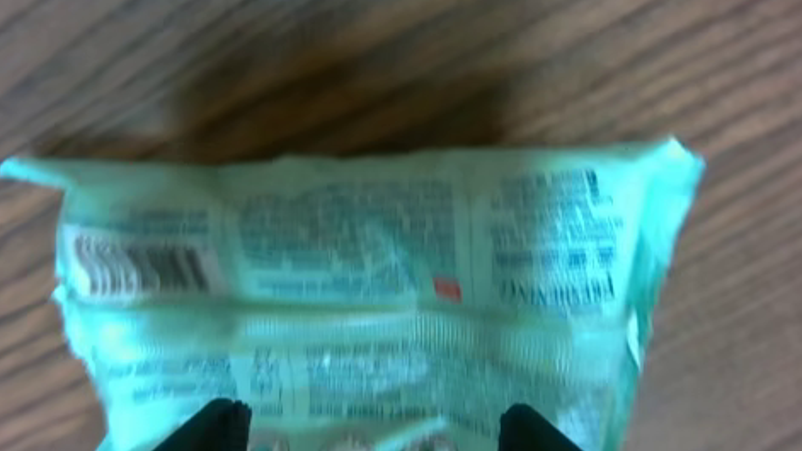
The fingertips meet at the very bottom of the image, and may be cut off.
The green packet at (x=375, y=295) is at a depth of 113 mm.
In my own camera frame, to point at the green packet at (x=375, y=295) I have to go up.
